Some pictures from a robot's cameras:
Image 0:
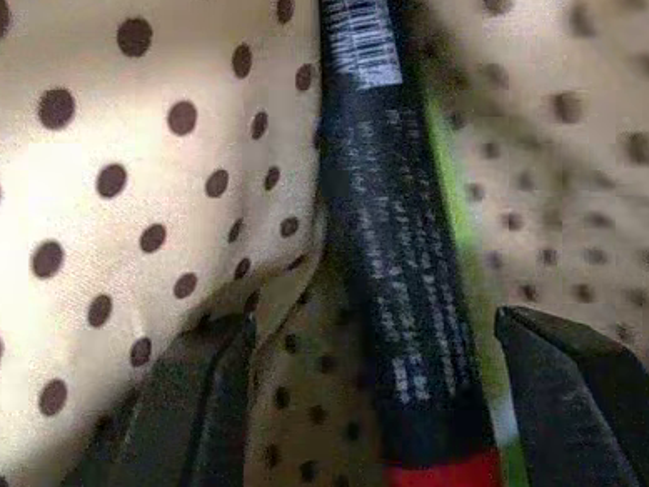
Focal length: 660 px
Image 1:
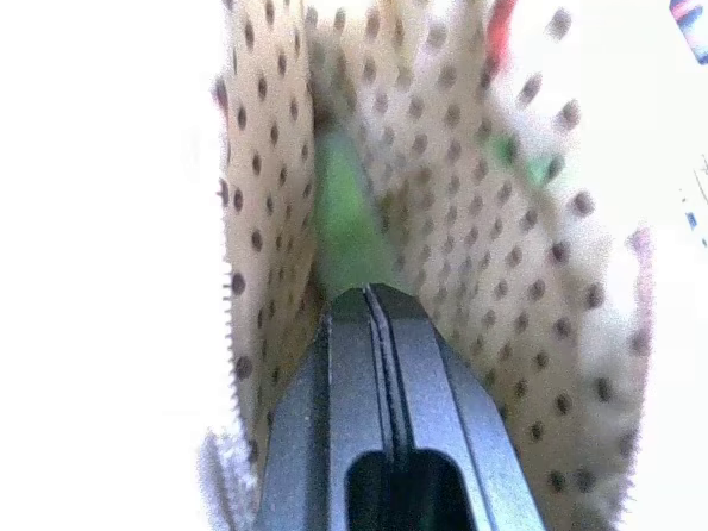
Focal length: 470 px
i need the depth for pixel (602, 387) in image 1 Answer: 2.8in
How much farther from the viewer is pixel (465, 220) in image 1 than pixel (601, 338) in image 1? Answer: 1.7in
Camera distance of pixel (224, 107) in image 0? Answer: 3.4in
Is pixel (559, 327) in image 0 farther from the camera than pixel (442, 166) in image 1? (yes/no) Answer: no
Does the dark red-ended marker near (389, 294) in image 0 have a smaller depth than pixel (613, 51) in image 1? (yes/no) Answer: no
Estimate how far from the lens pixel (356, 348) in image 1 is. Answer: 2.6in
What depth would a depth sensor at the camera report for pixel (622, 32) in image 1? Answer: 3.1in
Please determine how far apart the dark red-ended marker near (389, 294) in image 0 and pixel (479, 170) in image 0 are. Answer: 1.3in
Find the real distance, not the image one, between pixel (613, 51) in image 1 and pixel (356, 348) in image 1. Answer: 2.6in
